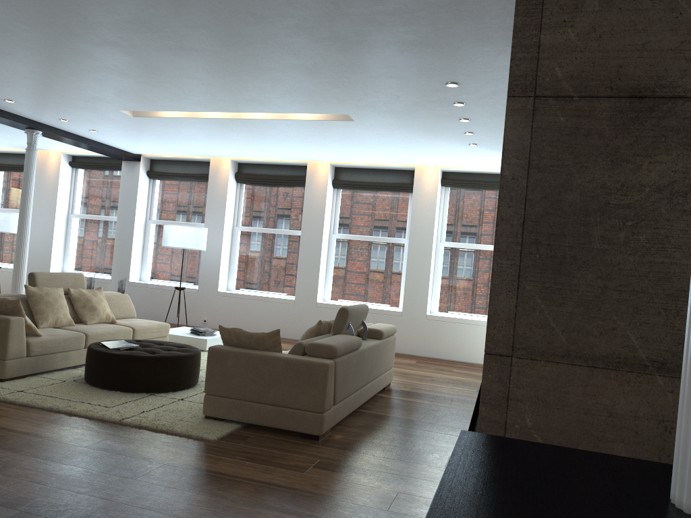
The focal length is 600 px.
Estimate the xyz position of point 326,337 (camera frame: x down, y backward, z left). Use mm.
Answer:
(672, -5114, 159)

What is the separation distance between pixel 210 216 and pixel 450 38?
280 inches

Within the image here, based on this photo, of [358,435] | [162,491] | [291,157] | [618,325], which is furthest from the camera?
[291,157]

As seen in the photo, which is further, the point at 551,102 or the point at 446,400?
the point at 446,400

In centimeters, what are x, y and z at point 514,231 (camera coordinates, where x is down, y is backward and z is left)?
(-11, -232, -65)

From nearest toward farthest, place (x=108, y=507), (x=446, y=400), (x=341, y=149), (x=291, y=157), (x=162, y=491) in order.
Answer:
(x=108, y=507) → (x=162, y=491) → (x=446, y=400) → (x=341, y=149) → (x=291, y=157)

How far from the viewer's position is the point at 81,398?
4940 millimetres

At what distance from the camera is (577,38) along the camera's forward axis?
2.28 meters

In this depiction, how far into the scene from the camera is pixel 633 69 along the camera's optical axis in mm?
2216

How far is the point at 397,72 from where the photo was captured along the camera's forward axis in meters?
5.09

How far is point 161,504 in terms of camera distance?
10.1ft

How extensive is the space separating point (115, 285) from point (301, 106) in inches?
249

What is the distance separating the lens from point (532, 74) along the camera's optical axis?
2.32 meters

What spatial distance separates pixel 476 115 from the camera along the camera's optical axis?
245 inches

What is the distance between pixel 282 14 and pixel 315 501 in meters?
3.14

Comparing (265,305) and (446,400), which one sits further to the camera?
(265,305)

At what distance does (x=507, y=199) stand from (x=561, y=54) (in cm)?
59

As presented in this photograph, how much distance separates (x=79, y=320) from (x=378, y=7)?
4.98m

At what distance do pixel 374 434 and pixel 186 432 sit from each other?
4.79 ft

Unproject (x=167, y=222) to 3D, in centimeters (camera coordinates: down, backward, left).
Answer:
(-68, -1121, 333)

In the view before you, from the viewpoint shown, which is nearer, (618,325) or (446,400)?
(618,325)

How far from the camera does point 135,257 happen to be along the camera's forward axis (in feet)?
36.6

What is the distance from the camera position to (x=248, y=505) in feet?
10.4
